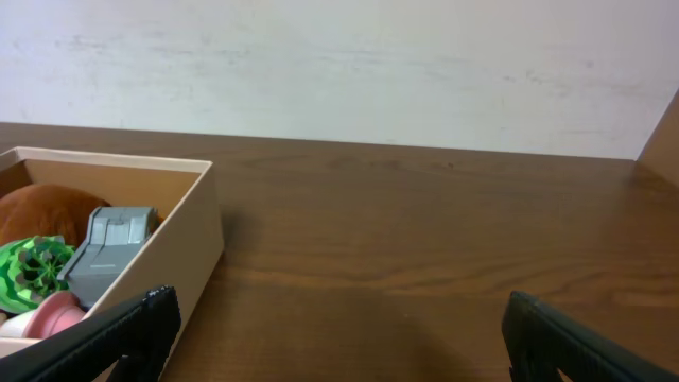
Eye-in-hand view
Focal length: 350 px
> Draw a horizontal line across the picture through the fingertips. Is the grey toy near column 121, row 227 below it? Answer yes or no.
No.
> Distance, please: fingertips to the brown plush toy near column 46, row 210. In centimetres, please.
28.9 centimetres.
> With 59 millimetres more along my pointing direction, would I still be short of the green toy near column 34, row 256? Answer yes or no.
Yes.
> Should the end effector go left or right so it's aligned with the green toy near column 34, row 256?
Left.
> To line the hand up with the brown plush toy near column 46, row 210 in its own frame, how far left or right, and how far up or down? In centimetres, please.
23.1 centimetres left / 5.6 centimetres down.
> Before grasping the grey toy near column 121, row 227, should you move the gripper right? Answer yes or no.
No.
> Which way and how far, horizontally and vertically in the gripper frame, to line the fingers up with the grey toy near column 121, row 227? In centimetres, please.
17.0 centimetres left / 6.8 centimetres down.
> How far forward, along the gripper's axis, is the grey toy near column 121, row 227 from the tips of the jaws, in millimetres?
159 millimetres.
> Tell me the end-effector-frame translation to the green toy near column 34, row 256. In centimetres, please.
20.7 centimetres left / 6.7 centimetres down / 12.0 centimetres forward.
